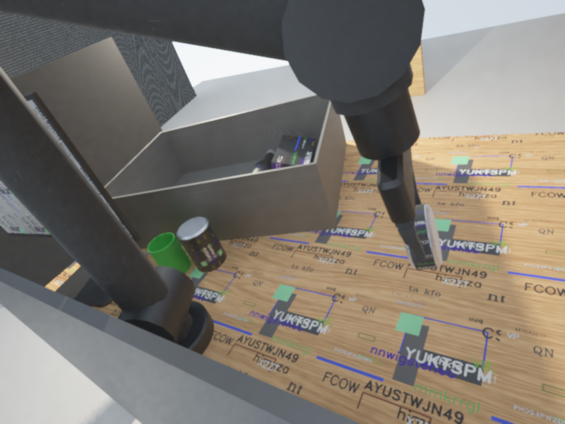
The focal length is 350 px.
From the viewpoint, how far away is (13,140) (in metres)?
0.402

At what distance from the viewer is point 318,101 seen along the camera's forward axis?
101.8 cm

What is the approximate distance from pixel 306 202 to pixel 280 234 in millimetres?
118

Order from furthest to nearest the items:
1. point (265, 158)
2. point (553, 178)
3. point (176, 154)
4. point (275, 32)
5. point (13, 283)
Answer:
point (176, 154), point (265, 158), point (553, 178), point (13, 283), point (275, 32)

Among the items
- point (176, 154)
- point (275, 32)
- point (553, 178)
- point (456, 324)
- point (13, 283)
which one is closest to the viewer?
point (275, 32)

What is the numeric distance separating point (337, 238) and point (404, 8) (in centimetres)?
54.7

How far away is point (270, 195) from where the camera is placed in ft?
2.505

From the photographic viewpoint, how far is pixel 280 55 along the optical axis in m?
0.307

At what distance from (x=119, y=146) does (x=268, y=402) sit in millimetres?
1333

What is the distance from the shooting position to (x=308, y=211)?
0.770 meters

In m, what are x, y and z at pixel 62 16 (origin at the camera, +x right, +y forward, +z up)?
(-0.193, 0.310, 0.171)

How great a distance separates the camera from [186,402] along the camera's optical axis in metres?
0.452

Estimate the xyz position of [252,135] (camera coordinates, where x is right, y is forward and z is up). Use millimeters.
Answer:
(-96, 1131, 245)

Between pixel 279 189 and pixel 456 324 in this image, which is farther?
pixel 279 189

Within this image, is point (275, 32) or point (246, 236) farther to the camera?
point (246, 236)

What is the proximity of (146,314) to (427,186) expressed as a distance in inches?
24.94

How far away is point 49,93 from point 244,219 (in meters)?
0.870

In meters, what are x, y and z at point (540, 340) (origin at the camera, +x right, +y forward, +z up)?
(0.344, 0.472, -0.172)

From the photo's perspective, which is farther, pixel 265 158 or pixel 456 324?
pixel 265 158

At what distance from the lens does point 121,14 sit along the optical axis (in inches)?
11.59

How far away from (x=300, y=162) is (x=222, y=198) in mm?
250

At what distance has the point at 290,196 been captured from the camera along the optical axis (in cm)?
75.5

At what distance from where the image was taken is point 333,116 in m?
0.934
